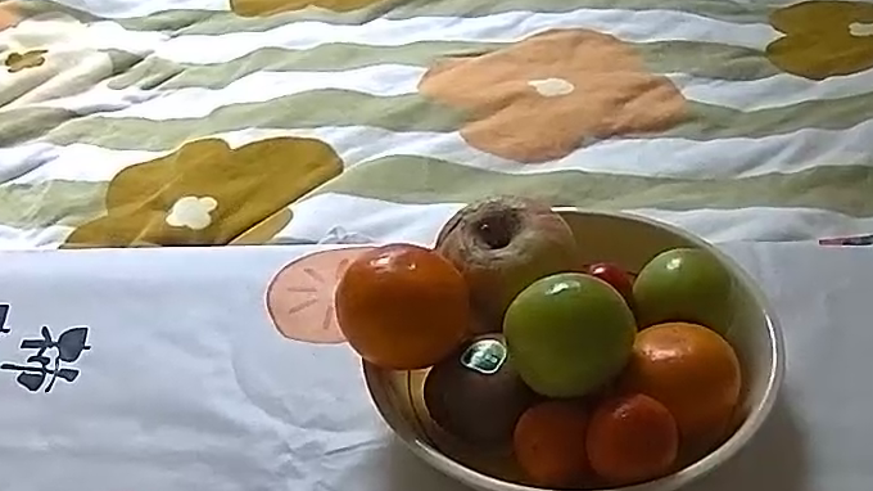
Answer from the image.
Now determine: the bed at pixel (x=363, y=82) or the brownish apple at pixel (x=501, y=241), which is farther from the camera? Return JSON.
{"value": "bed"}
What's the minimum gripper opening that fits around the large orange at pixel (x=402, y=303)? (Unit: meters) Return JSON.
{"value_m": 0.062}
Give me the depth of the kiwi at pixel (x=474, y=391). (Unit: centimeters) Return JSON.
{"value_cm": 42.9}
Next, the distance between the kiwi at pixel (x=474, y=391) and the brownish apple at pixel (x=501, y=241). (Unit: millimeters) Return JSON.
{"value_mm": 86}
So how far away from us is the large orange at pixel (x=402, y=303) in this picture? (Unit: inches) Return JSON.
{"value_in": 16.9}
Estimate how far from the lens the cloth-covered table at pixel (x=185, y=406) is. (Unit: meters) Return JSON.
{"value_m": 0.481}
